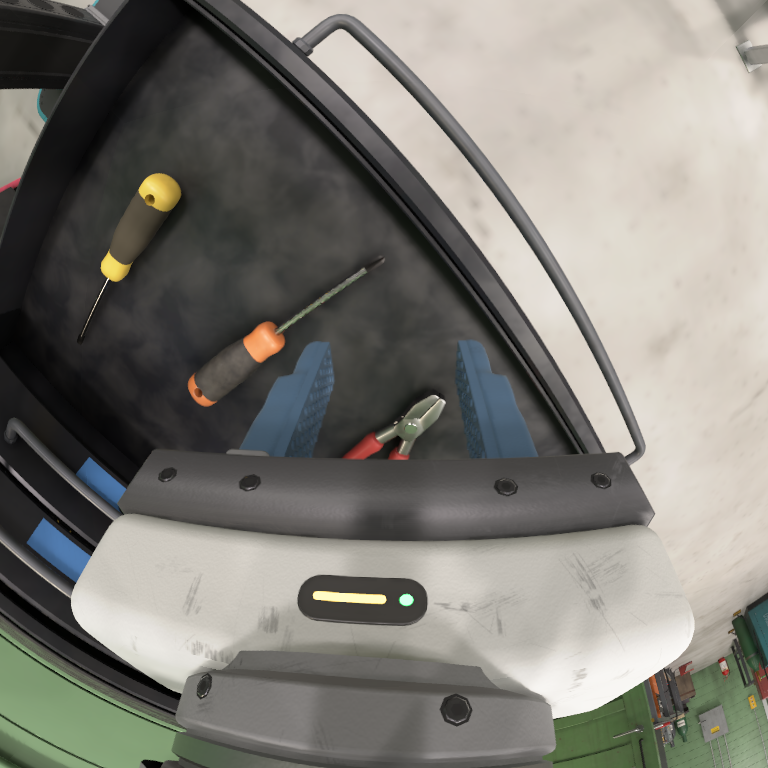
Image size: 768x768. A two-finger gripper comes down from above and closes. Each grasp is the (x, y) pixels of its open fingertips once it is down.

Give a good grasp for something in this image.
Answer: [[262, 304], [299, 348]]

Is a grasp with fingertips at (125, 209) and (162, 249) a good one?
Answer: Yes

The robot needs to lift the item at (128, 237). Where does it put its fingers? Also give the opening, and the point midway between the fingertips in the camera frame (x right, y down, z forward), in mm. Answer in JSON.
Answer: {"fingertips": [[124, 204], [164, 252]], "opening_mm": 58, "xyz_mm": [-194, -126, 252]}

